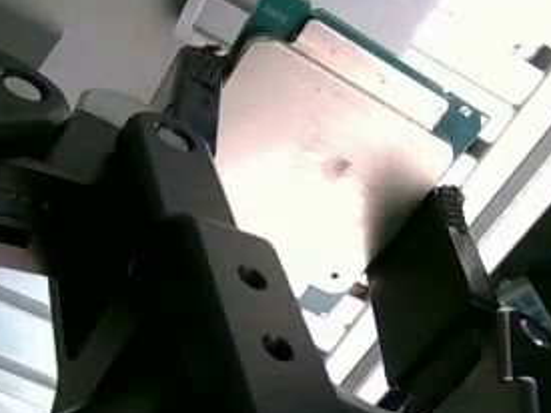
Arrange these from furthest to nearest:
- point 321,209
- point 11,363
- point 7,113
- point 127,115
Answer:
1. point 11,363
2. point 321,209
3. point 127,115
4. point 7,113

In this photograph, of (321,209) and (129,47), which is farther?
(129,47)

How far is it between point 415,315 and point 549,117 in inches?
7.29

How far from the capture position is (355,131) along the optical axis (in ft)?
0.49

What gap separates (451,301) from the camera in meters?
0.14

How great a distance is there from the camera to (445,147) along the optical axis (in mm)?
150

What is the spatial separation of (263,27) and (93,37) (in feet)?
0.52

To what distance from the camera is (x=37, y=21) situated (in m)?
0.28

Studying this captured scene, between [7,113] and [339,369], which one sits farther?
[339,369]

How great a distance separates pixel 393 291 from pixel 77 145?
0.231ft

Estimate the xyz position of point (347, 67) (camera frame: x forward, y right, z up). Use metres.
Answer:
(0.143, 0.012, 0.024)

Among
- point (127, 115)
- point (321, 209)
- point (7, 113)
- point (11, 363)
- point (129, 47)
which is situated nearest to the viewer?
point (7, 113)

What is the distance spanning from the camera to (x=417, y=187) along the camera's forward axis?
0.506ft

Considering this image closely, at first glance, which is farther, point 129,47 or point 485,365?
point 129,47

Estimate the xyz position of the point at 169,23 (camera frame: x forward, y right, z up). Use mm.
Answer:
(283, -37, 62)

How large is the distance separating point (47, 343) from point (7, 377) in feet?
0.11

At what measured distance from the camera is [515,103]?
1.000 feet

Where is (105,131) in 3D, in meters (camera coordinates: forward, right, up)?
(0.120, -0.025, 0.011)

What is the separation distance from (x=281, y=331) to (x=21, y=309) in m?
0.29

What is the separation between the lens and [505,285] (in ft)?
4.41

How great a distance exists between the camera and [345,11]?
28.1cm

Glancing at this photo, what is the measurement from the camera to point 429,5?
280 millimetres
